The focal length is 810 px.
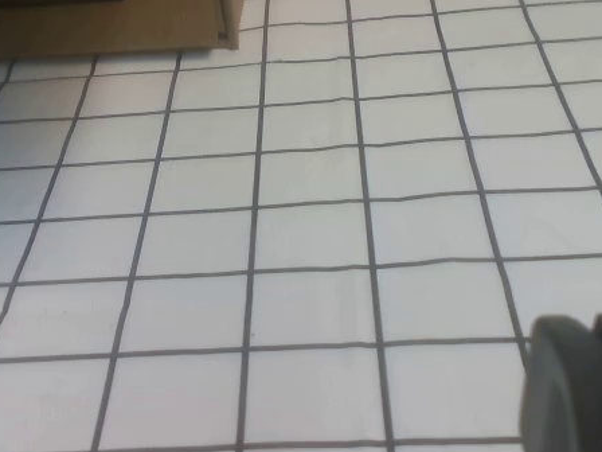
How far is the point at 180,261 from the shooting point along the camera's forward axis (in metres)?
0.336

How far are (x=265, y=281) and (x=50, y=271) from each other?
0.091 m

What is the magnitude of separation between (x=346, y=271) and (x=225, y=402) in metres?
0.077

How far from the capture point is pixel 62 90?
1.453ft

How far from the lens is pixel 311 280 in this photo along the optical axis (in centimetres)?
32.3

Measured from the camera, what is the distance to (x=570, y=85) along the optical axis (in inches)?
16.48

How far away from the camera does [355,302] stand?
1.029 feet

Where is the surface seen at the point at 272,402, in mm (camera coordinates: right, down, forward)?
(-10, 61, 280)

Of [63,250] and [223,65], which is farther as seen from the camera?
[223,65]

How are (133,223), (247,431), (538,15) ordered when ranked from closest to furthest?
(247,431) < (133,223) < (538,15)

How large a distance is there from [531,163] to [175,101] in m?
0.184

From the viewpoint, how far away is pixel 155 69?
455 millimetres

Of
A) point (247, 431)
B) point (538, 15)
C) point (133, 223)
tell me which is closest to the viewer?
point (247, 431)

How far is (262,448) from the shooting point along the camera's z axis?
0.266 meters

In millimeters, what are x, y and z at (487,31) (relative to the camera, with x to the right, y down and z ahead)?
(105, -110, 466)

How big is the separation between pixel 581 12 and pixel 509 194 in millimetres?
176

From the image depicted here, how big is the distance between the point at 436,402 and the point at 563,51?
0.810ft

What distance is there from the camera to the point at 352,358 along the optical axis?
0.959 feet

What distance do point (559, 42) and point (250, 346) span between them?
26.4 cm

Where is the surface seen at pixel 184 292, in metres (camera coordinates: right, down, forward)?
(-0.046, 0.027, 0.322)

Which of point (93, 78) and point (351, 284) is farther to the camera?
point (93, 78)

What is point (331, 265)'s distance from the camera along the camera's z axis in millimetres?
329

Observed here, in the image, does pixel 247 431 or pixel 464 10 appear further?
pixel 464 10
